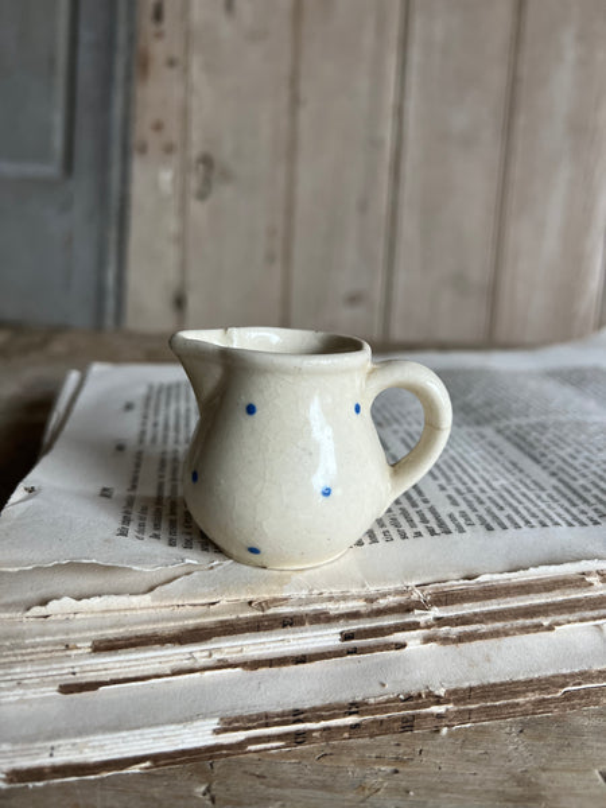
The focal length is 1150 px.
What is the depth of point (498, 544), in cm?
33.5
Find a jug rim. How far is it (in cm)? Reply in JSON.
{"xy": [272, 346], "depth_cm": 35.6}
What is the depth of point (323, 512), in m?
0.315
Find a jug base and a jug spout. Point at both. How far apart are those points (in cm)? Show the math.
Jug base: pixel (283, 564), depth: about 31.8 cm
Jug spout: pixel (199, 364), depth: about 32.6 cm
Gap across the image: about 6.0 cm
Depth gap = 32.6 - 31.8 = 0.8 cm
Distance = sqrt(gap across the image^2 + depth gap^2) = sqrt(6.0^2 + 0.8^2) = 6.1 cm
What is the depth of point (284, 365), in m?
0.312
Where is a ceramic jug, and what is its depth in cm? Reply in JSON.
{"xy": [295, 441], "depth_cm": 31.7}
